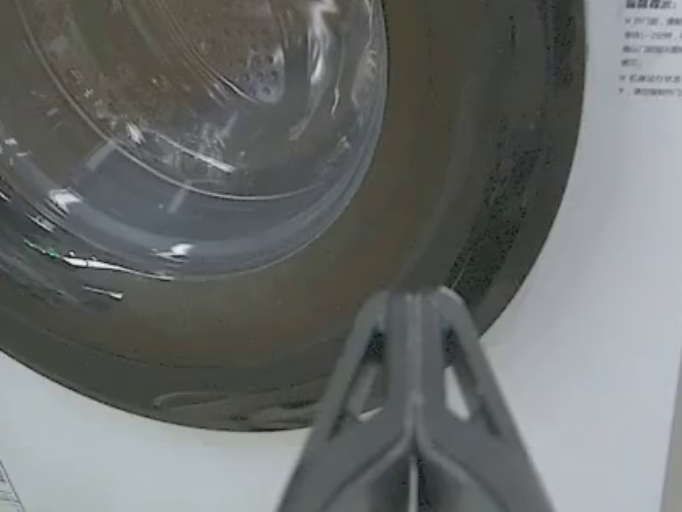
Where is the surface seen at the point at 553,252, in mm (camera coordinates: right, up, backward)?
(116, 2, -429)

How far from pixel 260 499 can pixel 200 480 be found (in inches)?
1.99

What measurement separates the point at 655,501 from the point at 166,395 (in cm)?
32.5

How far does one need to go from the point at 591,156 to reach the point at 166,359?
0.968 ft

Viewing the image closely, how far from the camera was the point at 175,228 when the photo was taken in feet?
1.80

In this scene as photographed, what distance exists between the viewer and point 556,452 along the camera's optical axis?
502mm

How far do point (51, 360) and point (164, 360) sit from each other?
87 mm

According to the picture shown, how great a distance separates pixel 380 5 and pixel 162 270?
229 millimetres

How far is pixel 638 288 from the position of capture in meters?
0.42

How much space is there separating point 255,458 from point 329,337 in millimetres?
169

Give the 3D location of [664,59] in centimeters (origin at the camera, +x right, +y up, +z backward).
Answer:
(14.9, 9.0, -35.9)

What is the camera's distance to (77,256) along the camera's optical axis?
0.54 m

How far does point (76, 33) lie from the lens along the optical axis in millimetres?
512

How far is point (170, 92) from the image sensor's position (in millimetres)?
513

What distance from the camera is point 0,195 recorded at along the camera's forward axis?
0.54 meters

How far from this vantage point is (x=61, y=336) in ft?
1.79

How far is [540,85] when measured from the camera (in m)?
0.34

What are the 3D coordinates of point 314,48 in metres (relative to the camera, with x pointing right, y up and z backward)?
(-0.014, 0.118, -0.459)
